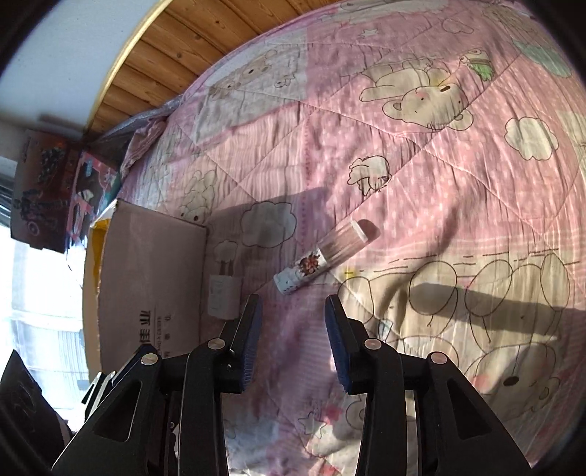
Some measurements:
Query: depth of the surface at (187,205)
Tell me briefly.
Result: The surface at (187,205) sits about 0.30 m away.
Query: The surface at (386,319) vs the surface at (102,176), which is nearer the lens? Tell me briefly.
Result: The surface at (386,319) is closer to the camera.
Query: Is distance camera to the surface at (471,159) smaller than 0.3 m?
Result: Yep.
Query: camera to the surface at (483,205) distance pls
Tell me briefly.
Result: It's about 0.11 m away.
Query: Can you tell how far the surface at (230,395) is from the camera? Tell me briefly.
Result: Around 0.20 m.
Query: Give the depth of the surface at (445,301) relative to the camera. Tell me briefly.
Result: Estimated at 0.12 m.
